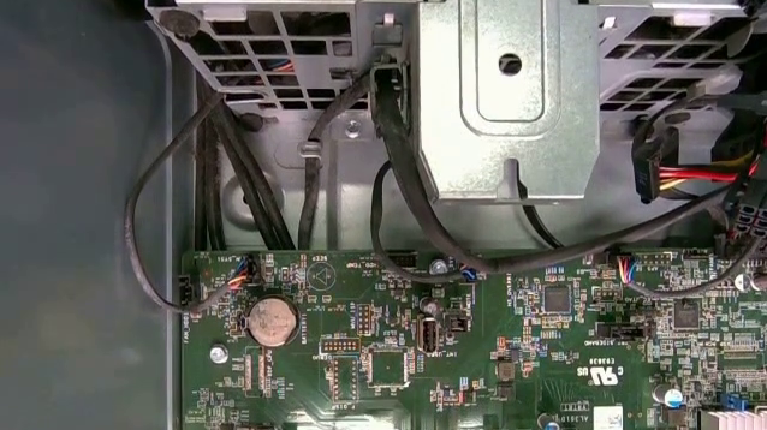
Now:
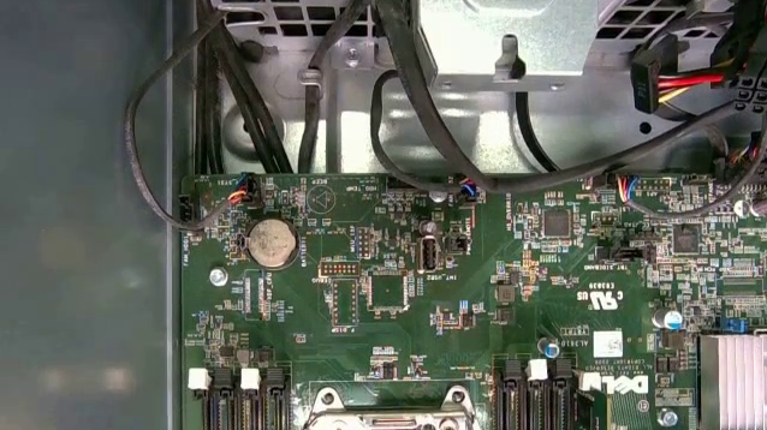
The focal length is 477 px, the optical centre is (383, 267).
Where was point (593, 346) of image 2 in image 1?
[593, 421]
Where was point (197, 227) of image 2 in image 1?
[197, 310]
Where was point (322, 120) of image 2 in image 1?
[322, 190]
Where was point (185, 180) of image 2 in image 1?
[185, 258]
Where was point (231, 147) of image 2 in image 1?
[231, 217]
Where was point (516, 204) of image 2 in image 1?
[516, 280]
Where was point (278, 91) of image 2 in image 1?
[277, 161]
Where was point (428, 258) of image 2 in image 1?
[428, 340]
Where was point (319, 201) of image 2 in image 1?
[319, 278]
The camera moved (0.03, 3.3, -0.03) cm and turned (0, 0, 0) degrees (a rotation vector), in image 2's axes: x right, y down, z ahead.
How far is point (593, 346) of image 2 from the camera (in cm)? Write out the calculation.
Same point in image 1: (593, 421)
Lens distortion: small
With the camera's turn undone = (593, 421) rotated by (0, 0, 0) degrees = (593, 421)
Disparity in y = 421 - 346 = 75 px
Pixels from centre = 421 - 267 = 154 px
Depth = (focal length * move down - pixels from centre * move ahead) / disparity = (477 * 3.3 - 154 * (-0.03)) / 75 = (1574.1 - (-4.62)) / 75 = 1578.72 / 75 = 21.0 cm
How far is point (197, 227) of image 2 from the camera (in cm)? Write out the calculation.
Same point in image 1: (197, 310)
Lens distortion: small
With the camera's turn undone = (197, 310) rotated by (0, 0, 0) degrees = (197, 310)
Disparity in y = 310 - 227 = 83 px
Pixels from centre = 310 - 267 = 43 px
Depth = (focal length * move down - pixels from centre * move ahead) / disparity = (477 * 3.3 - 43 * (-0.03)) / 83 = (1574.1 - (-1.29)) / 83 = 1575.39 / 83 = 19.0 cm
